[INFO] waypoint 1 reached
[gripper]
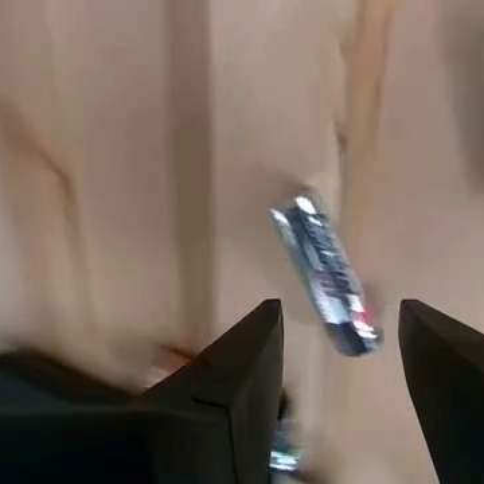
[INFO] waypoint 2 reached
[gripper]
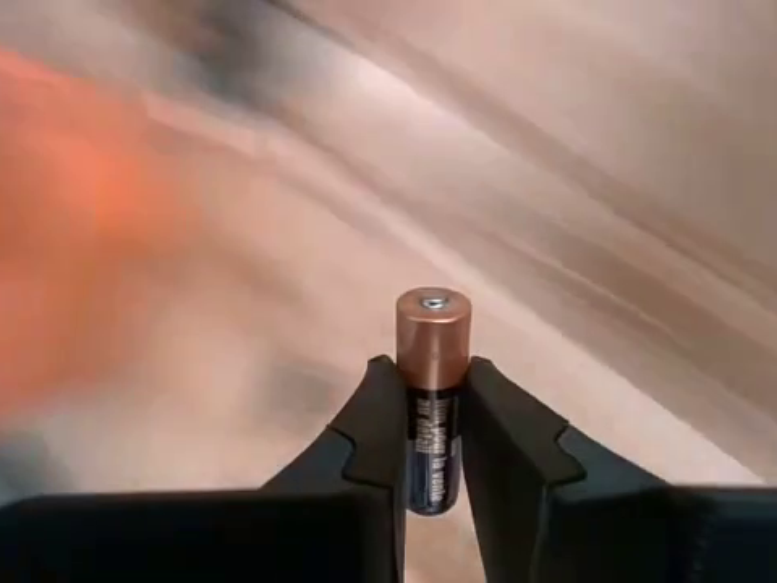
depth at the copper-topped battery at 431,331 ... 9.2cm.
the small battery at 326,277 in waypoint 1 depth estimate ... 12.4cm.
